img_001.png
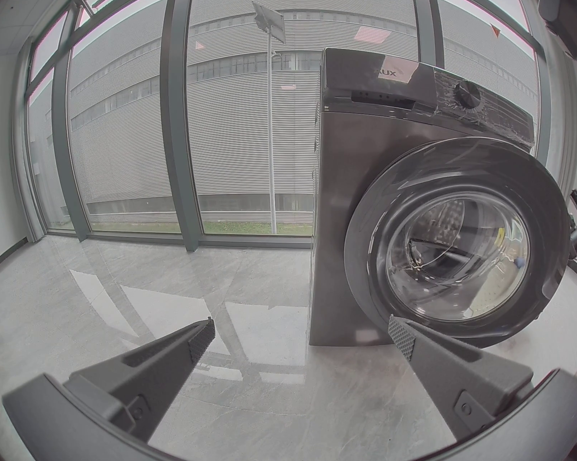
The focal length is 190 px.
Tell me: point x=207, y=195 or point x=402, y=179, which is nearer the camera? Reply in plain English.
Point x=402, y=179 is closer to the camera.
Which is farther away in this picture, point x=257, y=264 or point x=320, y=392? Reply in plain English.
Farther: point x=257, y=264
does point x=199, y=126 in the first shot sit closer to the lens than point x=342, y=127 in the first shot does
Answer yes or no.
no
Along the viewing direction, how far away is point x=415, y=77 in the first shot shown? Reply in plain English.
That's 230 millimetres.
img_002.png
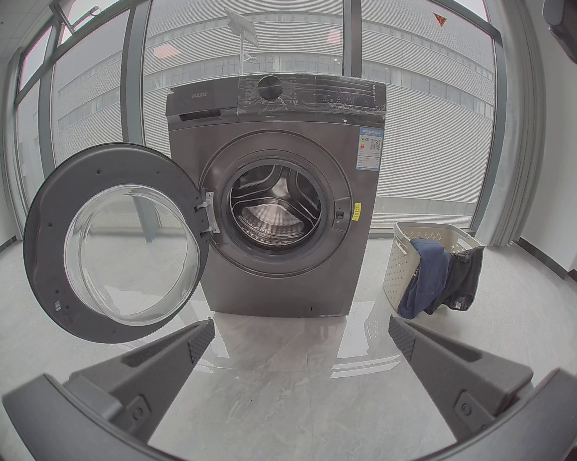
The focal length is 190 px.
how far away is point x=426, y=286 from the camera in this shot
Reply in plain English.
544 millimetres or so.
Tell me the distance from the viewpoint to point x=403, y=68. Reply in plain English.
877 millimetres.
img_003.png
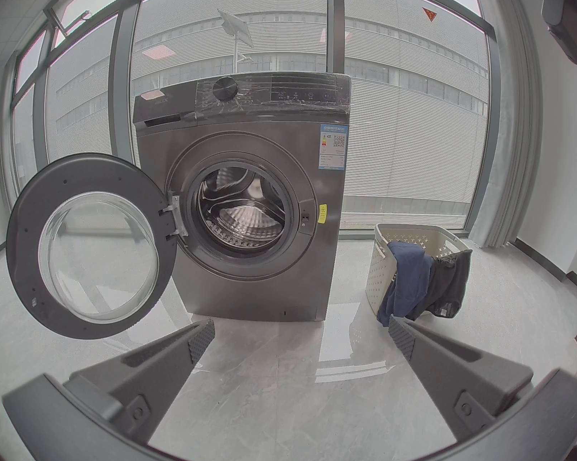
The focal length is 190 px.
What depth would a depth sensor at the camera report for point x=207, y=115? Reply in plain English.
Depth: 391 millimetres.
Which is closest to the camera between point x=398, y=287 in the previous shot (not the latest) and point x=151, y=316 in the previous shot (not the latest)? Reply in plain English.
Point x=151, y=316 in the previous shot (not the latest), by the look of it.
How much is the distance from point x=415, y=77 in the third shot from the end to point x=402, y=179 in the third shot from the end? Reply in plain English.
I'd say 195 millimetres.
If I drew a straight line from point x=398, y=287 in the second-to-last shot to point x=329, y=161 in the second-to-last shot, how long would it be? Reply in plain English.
About 612 millimetres.
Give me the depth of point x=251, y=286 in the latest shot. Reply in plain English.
The depth is 627 millimetres.
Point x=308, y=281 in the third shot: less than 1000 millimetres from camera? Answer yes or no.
yes
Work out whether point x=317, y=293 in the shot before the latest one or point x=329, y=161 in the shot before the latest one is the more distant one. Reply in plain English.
Point x=317, y=293 in the shot before the latest one is more distant.
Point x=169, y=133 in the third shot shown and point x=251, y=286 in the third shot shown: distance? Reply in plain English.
Around 533 millimetres, point to point.
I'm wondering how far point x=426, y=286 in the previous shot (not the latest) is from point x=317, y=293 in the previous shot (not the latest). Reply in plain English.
It's about 393 millimetres.
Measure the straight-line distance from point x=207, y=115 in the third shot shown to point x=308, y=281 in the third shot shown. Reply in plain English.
roughly 566 millimetres
